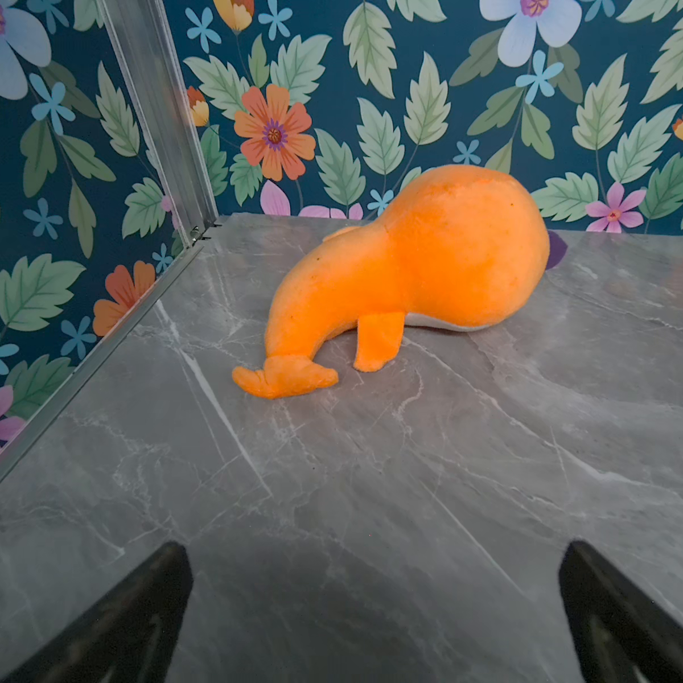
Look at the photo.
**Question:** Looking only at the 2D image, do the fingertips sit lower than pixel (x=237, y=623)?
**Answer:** No.

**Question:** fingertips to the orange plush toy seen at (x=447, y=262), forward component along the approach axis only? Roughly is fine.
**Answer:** 17 centimetres.

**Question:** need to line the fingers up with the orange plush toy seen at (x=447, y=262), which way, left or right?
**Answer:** Right.

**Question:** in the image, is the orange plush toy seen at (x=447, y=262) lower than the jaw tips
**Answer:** No.

